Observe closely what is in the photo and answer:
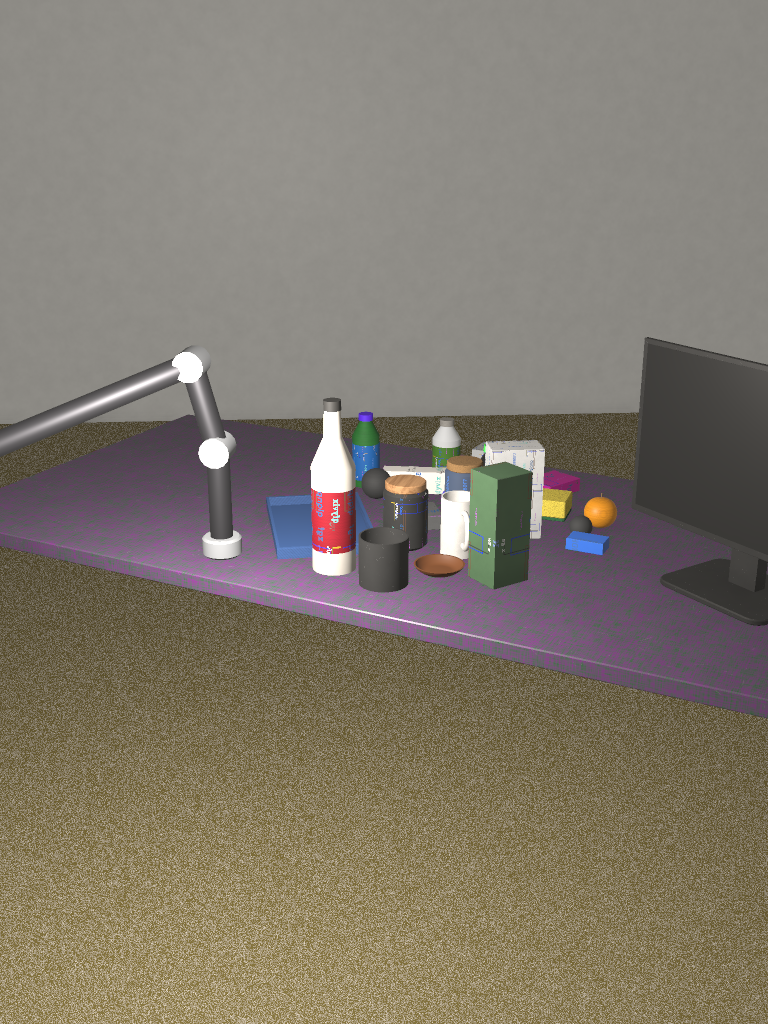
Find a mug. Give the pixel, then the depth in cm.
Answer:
(455, 523), 206.6 cm

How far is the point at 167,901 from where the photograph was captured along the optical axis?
2.300 metres

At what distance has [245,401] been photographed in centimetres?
560.8

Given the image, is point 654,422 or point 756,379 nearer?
point 756,379

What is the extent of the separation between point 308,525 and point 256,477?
329 mm

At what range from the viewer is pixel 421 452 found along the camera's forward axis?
8.858 feet

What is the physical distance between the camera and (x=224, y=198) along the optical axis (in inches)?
207.99

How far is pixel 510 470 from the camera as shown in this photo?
6.370ft

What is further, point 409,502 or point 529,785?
point 529,785

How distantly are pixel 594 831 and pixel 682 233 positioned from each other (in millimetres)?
3697

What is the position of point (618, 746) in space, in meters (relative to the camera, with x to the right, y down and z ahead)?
(0.569, 0.569, 2.845)

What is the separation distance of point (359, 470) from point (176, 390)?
3.289 m

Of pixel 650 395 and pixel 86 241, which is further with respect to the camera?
pixel 86 241

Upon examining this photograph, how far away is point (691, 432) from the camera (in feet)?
6.450

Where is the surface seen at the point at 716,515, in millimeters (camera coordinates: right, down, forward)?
(554, 6, 1954)

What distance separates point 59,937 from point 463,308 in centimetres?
389.3

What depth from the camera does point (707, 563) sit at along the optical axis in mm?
2046

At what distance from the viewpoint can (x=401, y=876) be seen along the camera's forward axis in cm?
237.5
